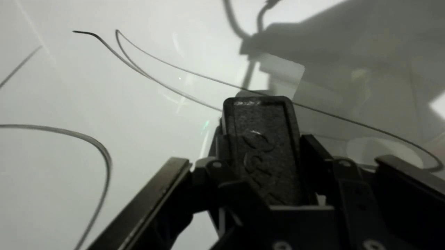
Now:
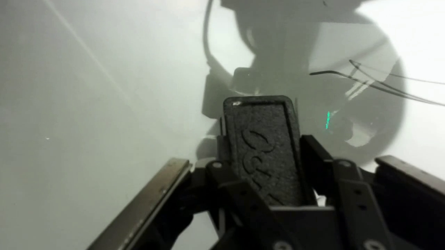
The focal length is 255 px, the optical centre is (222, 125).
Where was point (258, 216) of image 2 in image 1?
on the gripper
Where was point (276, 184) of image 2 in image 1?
moved
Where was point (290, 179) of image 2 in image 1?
moved
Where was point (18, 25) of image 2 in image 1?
out of view
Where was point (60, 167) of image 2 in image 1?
out of view
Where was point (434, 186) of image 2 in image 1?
on the gripper
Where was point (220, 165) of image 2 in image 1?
on the gripper
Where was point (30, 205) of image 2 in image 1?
out of view
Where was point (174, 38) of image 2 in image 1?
out of view
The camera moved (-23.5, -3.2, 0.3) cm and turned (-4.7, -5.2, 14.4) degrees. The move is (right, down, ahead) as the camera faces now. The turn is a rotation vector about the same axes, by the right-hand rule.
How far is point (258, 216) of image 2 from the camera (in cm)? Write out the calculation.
Same point in image 1: it moves with the camera, so can't triangulate
Depth ≈ 8.2 cm
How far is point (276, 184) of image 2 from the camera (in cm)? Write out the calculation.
Same point in image 1: it moved, so can't triangulate
Depth ≈ 14.3 cm
